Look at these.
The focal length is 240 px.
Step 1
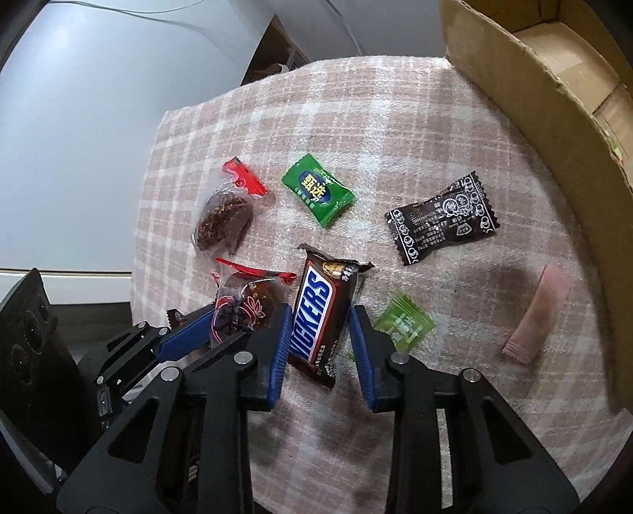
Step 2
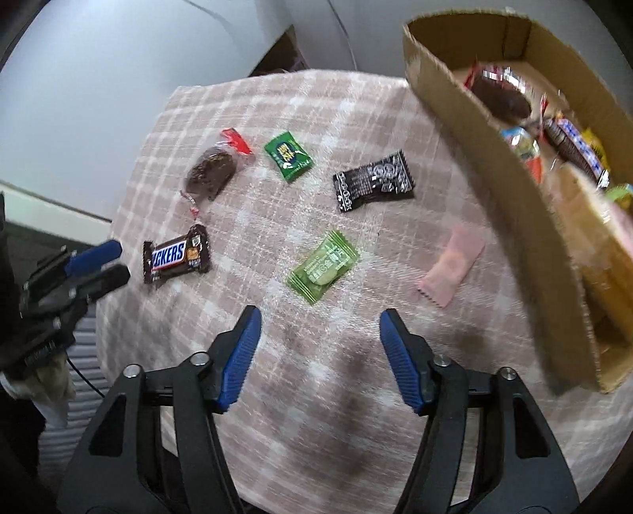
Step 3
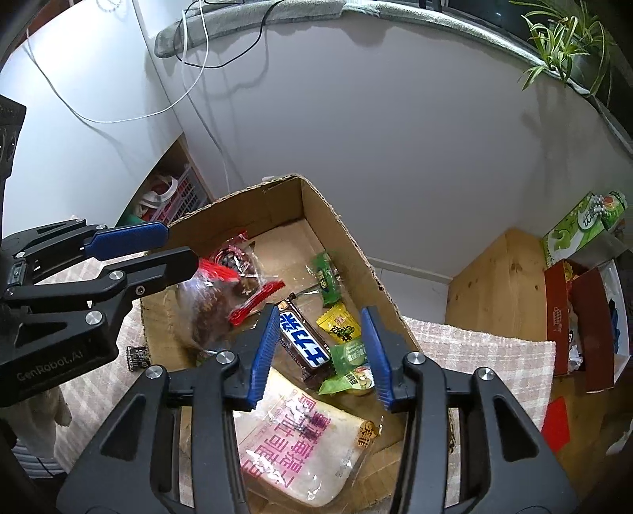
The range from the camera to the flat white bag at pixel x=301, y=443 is 117 millimetres.
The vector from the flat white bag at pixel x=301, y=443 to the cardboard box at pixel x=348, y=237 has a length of 145 millimetres.
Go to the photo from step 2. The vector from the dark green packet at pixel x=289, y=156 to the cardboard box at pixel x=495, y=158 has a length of 138 millimetres.
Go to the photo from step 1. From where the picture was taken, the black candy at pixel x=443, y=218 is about 97 millimetres away.
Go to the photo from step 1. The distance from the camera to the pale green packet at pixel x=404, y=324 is 106 millimetres.
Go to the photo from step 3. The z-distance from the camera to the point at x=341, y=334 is 187 millimetres.
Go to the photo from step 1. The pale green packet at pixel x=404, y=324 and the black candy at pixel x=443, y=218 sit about 52 millimetres from each other.
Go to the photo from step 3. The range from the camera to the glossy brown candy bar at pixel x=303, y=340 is 177 millimetres.
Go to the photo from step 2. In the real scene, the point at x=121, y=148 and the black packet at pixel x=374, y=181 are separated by 360 millimetres, point to point.
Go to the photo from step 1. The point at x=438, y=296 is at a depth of 105 millimetres.
